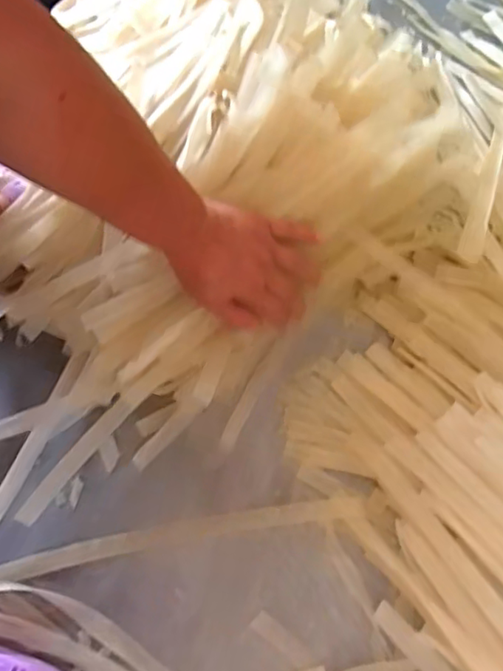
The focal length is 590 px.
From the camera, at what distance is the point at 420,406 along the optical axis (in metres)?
0.570

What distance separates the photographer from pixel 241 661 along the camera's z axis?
0.563m

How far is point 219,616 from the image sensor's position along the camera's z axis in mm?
576

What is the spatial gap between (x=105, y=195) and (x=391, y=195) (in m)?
0.327

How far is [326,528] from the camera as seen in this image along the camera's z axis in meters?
0.579

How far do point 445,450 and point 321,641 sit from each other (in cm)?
20.1

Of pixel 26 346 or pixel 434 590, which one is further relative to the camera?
pixel 26 346

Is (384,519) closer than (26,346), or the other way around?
(384,519)

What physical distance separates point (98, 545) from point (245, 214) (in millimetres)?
338

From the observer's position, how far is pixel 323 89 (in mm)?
591

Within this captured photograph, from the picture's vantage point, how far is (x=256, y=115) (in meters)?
0.511

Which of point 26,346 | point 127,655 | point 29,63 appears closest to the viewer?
point 29,63

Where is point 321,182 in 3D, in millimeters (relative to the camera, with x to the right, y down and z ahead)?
(67, -146, 536)

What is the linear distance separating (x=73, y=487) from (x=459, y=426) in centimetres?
37.2

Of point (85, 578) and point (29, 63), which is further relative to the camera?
point (85, 578)

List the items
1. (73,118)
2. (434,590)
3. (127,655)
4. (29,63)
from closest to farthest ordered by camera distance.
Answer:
1. (29,63)
2. (73,118)
3. (434,590)
4. (127,655)

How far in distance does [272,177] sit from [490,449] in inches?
12.39

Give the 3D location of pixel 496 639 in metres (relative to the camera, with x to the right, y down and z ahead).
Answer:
(0.197, 0.239, 0.486)

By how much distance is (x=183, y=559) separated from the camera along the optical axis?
590 mm

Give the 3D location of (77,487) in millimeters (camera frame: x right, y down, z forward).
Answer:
(-165, 142, 610)

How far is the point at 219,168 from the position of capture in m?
0.541

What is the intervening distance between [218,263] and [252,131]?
127mm

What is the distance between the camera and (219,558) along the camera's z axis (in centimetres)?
58.8
